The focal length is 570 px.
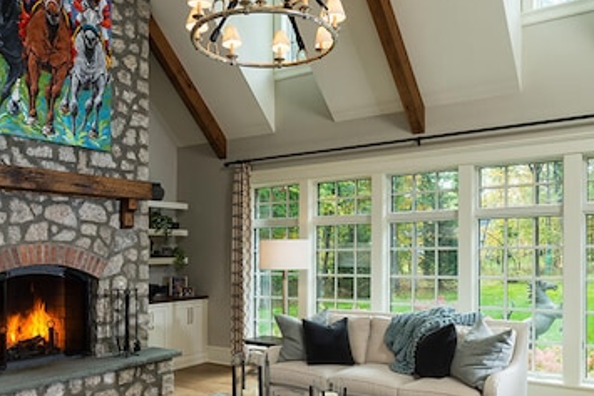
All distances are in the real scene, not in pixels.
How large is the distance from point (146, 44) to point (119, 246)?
6.70 feet

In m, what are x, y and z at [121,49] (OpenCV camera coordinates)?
(-1.67, -1.40, 5.67)

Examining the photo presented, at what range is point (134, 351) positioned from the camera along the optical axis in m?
5.38

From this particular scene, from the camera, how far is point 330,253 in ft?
21.2

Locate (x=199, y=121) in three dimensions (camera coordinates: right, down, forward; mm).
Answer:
(-1157, -903, 7027)

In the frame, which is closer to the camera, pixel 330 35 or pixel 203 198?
pixel 330 35

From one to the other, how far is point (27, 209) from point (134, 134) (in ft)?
4.28

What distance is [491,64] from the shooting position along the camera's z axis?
16.7 ft

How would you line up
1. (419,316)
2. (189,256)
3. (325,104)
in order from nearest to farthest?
(419,316) < (325,104) < (189,256)

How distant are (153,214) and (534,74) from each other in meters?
4.52

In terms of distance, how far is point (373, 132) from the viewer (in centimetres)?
600

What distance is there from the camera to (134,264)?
559 centimetres

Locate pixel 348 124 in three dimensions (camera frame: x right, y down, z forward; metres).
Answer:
(0.55, -0.77, 6.17)

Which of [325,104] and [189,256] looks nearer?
[325,104]

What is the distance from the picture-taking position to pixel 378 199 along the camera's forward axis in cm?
597

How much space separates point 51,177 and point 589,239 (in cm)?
455

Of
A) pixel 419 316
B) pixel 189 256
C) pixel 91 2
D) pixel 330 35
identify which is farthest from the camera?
pixel 189 256

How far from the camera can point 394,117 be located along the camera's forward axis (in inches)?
230

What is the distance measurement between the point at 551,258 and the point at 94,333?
13.7 feet

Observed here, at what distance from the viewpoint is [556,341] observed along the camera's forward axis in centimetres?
487

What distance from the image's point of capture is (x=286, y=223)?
6792mm

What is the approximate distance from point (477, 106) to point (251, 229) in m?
2.94

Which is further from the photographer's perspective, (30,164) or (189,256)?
(189,256)
